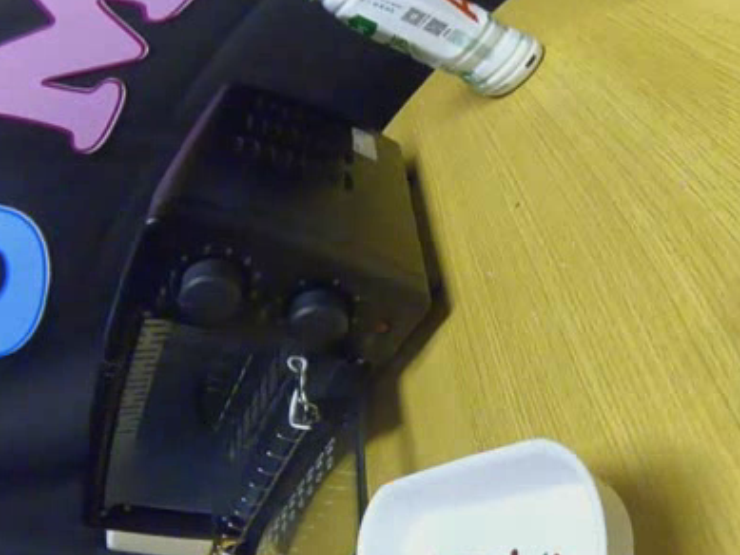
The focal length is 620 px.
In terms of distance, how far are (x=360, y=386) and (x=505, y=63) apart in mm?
279

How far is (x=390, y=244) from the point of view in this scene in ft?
1.266

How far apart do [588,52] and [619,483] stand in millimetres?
327

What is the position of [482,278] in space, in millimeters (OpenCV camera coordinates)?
(65, 1, 365)

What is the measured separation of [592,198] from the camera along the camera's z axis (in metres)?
0.303

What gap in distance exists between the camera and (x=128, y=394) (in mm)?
380

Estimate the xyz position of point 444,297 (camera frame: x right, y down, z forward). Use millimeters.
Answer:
(47, 15, 396)

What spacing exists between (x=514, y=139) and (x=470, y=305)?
140 millimetres

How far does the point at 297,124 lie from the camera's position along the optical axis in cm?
46.8

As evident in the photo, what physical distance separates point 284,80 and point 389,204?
43.3cm

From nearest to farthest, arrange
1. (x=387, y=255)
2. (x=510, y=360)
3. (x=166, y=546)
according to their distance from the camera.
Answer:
(x=510, y=360)
(x=387, y=255)
(x=166, y=546)

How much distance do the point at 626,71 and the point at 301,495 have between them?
40.0 centimetres

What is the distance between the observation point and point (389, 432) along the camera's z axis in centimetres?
39.5

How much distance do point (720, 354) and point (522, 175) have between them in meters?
0.215

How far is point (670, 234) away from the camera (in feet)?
0.794

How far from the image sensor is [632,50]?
0.341 m

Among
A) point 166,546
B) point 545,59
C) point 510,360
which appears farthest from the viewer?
point 166,546

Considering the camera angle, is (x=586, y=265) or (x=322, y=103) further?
(x=322, y=103)

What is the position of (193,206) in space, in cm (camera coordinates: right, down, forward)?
(-9.6, -4.8, 32.5)

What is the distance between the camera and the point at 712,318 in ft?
0.662

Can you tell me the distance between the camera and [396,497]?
0.732 ft

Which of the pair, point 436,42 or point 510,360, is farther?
point 436,42
